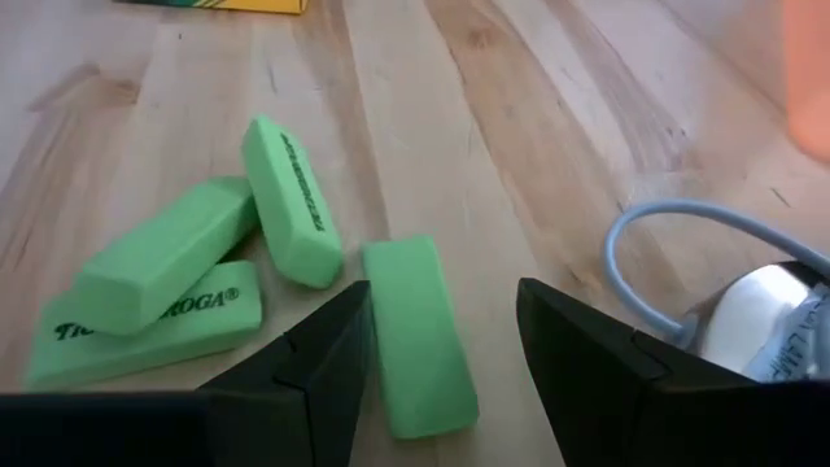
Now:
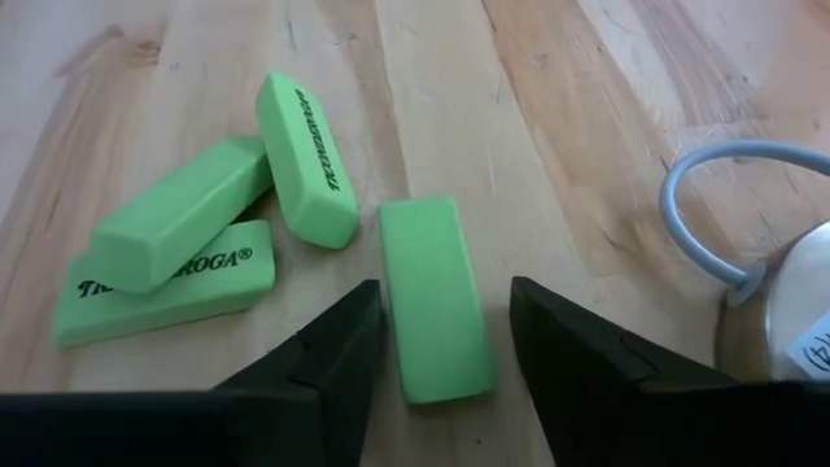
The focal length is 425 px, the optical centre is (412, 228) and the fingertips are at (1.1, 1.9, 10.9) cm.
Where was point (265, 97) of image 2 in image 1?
[251, 140]
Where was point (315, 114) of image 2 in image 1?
[299, 157]
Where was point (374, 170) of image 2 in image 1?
[355, 212]
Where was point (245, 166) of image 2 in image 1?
[232, 207]
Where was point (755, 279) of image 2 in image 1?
[690, 329]
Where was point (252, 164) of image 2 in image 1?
[238, 205]
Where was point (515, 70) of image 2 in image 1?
[484, 120]
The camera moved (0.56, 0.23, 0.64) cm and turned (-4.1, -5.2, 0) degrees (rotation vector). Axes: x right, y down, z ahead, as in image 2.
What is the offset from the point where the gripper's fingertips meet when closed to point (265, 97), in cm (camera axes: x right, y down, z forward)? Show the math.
Same point in image 1: (251, 140)
Lens distortion: small
Corrected for the turn = (251, 140) rotated by (4.1, 5.2, 0) degrees = (291, 111)
Shift in x = 291 − 265 = 26 px
Pixels from centre = 291 − 412 = -121 px
Depth = (focal length × move right − pixels from centre × move ahead) / shift = (425 × 0.56 − (-121) × 0.64) / 26 = (238 − (-77.44)) / 26 = 315.44 / 26 = 12.1 cm
Right of the camera = (x − centre x) × depth / focal length = (265 − 412) × 12.1 / 425 = -4.2 cm
Down from the camera = (y − centre y) × depth / focal length = (97 − 228) × 12.1 / 425 = -3.7 cm
Offset = (right, down, depth) − fingertips = (-4.2, -3.7, 12.1) − (1.1, 1.9, 10.9) = (-5.3, -5.6, 1.2) cm
Between the fingers? no
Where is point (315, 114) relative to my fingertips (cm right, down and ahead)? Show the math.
Same point in image 1: (299, 157)
Lens distortion: small
Corrected for the turn = (299, 157) rotated by (4.1, 5.2, 0) degrees = (338, 127)
Shift in x = 338 − 315 = 23 px
Pixels from centre = 338 − 412 = -74 px
Depth = (focal length × move right − pixels from centre × move ahead) / shift = (425 × 0.56 − (-74) × 0.64) / 23 = (238 − (-47.36)) / 23 = 285.36 / 23 = 12.4 cm
Right of the camera = (x − centre x) × depth / focal length = (315 − 412) × 12.4 / 425 = -2.8 cm
Down from the camera = (y − centre y) × depth / focal length = (114 − 228) × 12.4 / 425 = -3.3 cm
Offset = (right, down, depth) − fingertips = (-2.8, -3.3, 12.4) − (1.1, 1.9, 10.9) = (-3.9, -5.2, 1.5) cm
Between the fingers? no
